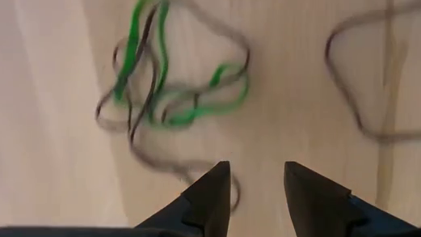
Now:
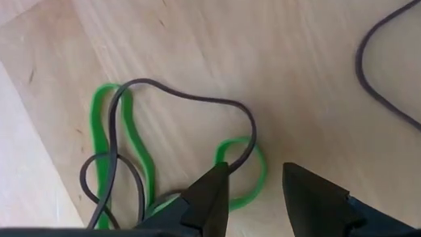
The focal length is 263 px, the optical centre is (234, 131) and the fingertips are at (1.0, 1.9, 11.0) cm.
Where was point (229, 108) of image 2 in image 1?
[235, 42]
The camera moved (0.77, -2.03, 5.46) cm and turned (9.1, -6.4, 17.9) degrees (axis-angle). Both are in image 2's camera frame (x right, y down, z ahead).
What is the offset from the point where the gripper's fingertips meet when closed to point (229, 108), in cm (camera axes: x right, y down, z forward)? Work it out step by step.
In image 1: (235, 42)
Lens distortion: small
With the camera's turn undone = (235, 42) rotated by (-9.1, 6.4, -17.9) degrees = (243, 85)
Parallax in y = 85 - 108 = -23 px
Pixels from centre = 85 - 131 = -46 px
Depth = (focal length · move down - pixels from centre · move ahead) / parallax = (263 · (-2.03) - (-46) · 5.46) / (-23) = (-533.89 - (-251.16)) / (-23) = -282.73 / (-23) = 12.3 cm
Right of the camera = (x - centre x) · depth / focal length = (229 - 234) · 12.3 / 263 = -0.2 cm
Down from the camera = (y - centre y) · depth / focal length = (108 - 131) · 12.3 / 263 = -1.1 cm
From the fingertips = (right, down, depth) - fingertips = (-0.2, -1.1, 12.3) - (1.0, 1.9, 11.0) = (-1.2, -3.0, 1.3) cm
Between the fingers? no
